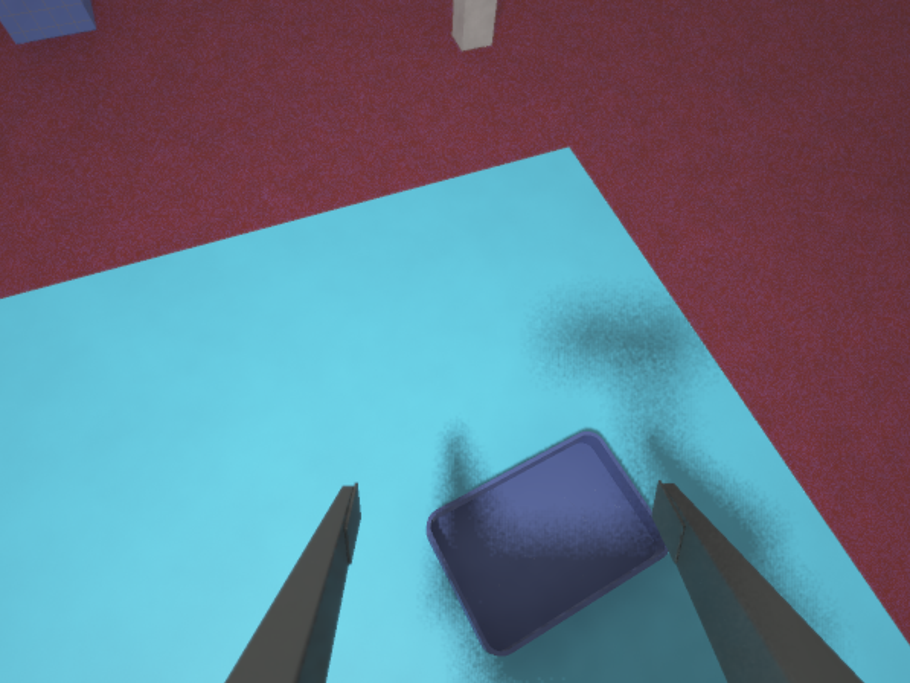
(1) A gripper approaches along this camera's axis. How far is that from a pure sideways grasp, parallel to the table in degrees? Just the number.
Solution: 61
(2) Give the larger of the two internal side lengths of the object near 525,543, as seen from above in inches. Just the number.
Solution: 4
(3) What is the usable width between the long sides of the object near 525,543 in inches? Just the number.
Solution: 3
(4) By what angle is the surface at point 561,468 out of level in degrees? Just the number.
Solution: 0
